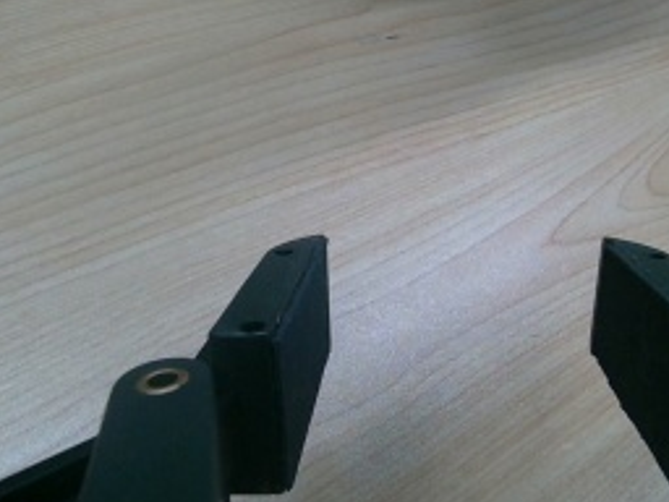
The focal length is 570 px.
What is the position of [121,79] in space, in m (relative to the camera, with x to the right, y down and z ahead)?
(-0.068, -0.056, 0.194)

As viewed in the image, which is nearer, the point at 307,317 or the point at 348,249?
the point at 307,317

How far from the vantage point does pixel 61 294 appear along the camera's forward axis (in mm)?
144

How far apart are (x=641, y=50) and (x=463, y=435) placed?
0.193 m

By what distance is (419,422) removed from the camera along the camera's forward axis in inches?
5.00

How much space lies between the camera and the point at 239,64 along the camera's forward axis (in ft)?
0.666

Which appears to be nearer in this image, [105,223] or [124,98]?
[105,223]

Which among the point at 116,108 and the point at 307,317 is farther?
the point at 116,108

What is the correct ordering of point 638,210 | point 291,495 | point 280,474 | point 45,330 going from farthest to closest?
point 638,210 → point 45,330 → point 291,495 → point 280,474

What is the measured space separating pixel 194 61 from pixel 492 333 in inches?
5.40

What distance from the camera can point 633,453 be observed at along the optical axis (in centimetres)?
12.3

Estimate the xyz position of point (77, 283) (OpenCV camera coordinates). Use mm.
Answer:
(-61, 8, 146)

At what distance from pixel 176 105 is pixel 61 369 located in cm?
9.1

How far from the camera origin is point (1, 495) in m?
0.064

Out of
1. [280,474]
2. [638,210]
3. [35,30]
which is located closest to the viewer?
[280,474]

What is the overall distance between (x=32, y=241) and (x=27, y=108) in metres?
0.053

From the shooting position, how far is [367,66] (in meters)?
0.207

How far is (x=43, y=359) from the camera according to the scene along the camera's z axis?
0.440 ft

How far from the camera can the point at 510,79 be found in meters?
0.208

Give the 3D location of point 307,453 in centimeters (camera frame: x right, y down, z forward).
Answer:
(-0.5, 4.3, 12.2)

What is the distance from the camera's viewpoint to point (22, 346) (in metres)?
0.136

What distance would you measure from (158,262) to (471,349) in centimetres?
8.2

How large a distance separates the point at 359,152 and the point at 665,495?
12.4 centimetres
